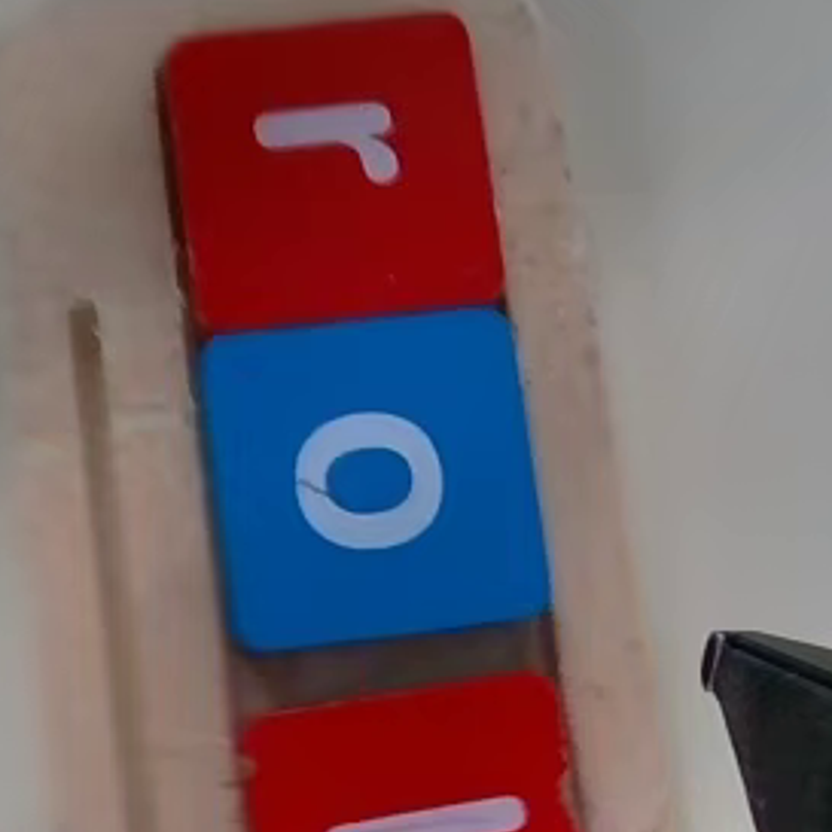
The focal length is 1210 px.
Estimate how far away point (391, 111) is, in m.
0.122
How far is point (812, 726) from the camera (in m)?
0.087
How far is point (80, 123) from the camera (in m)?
0.131
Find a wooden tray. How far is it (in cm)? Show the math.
Location: (92, 211)
Edge pixels: (44, 694), (640, 624)
Apparent size = sqrt((640 - 44)^2 + (694 - 624)^2) = 600 px
Real size: about 6.1 cm
Distance from the camera = focal length * real size / apparent size = 1210 * 6.1 / 600 = 12.3 cm
